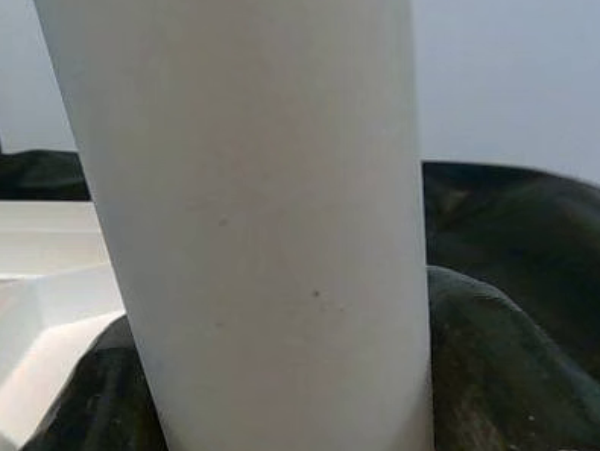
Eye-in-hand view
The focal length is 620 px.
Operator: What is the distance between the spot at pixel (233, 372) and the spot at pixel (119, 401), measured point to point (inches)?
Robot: 0.5
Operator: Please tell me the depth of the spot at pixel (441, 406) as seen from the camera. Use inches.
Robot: 2.8
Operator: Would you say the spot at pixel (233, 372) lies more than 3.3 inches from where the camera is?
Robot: No
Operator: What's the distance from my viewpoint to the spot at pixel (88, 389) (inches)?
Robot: 2.5
